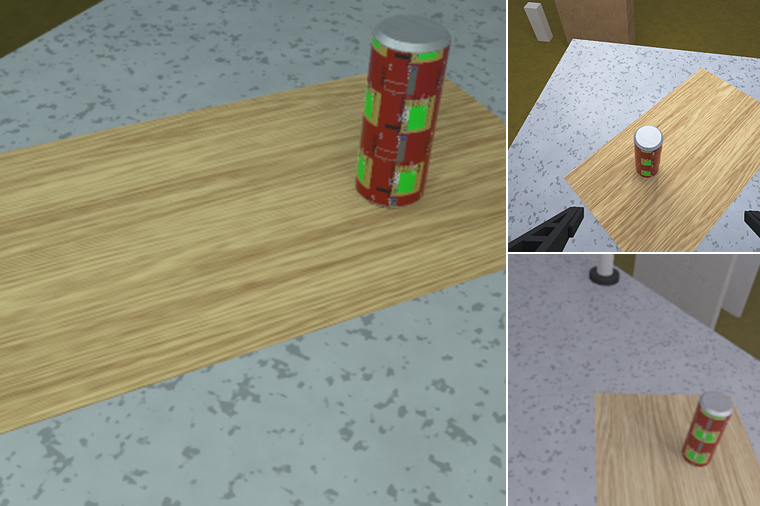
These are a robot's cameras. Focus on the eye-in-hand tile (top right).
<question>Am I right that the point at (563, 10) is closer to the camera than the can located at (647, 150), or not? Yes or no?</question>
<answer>No</answer>
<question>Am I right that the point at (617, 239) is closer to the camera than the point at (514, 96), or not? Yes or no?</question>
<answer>Yes</answer>
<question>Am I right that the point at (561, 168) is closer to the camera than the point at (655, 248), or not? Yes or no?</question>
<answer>No</answer>
